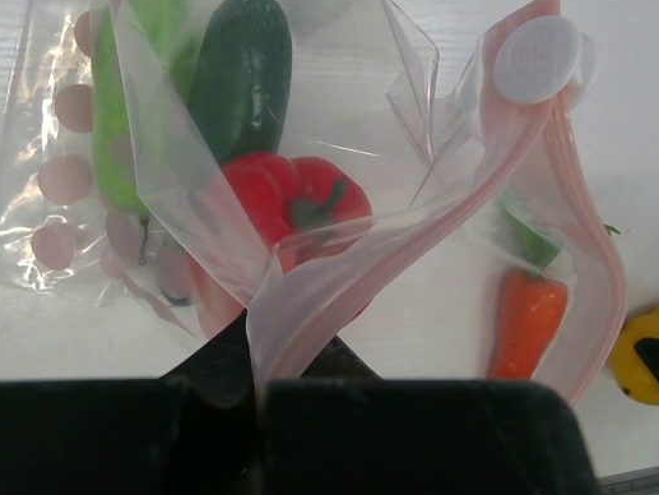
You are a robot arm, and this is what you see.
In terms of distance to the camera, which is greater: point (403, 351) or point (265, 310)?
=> point (403, 351)
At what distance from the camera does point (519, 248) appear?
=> 0.368m or so.
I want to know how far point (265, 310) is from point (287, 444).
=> That's roughly 0.082m.
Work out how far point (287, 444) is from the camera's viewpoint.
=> 0.032m.
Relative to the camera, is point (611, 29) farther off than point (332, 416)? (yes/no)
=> yes
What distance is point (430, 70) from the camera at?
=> 0.310m from the camera.
